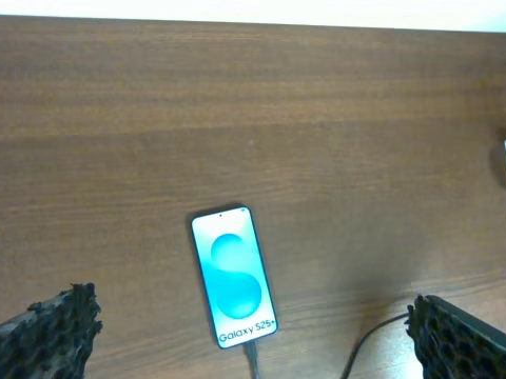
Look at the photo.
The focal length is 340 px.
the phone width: 2.9 inches
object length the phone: 6.3 inches
